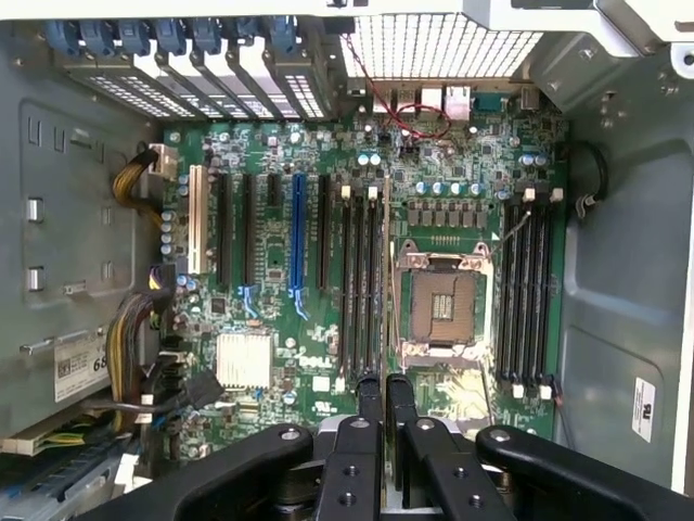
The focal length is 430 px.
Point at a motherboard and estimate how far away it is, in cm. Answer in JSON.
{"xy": [345, 250], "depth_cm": 34.0}
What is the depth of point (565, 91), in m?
0.255
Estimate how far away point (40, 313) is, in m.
0.241
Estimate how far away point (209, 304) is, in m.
0.355
